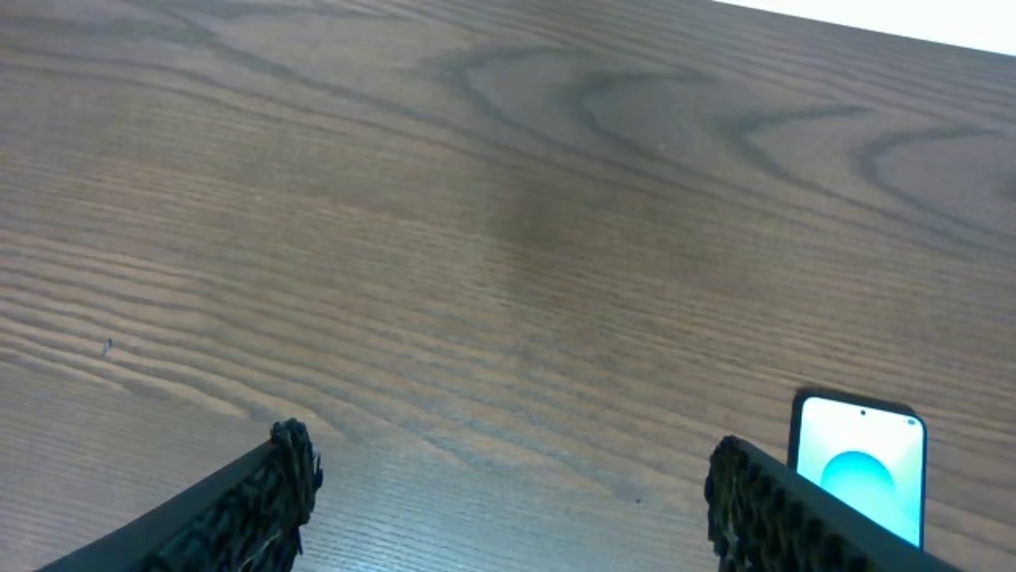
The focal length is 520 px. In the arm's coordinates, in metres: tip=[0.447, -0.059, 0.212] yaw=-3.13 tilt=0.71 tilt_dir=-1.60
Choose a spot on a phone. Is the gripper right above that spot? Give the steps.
Phone: pixel (859, 436)
Where the gripper would land: (496, 434)
Gap right in the picture: about 0.212 m
Gap up in the picture: about -0.001 m
Picture right, in the arm's axes = (cos(yaw), sin(yaw)) = (cos(-3.13), sin(-3.13)) = (-1.000, -0.012)
Picture up, in the arm's axes = (-sin(yaw), cos(yaw)) = (0.012, -1.000)
Move = gap right * picture right + gap up * picture up = 0.212 * (-1.000, -0.012) + (-0.001) * (0.012, -1.000) = (-0.212, -0.002) m
New position = tip + move = (0.447, -0.059) + (-0.212, -0.002) = (0.235, -0.061) m
Length of the move = sqrt((-0.212)^2 + (-0.002)^2) = 0.212 m
Lined up (within 0.02 m)? 0.212 >= 0.02, so no
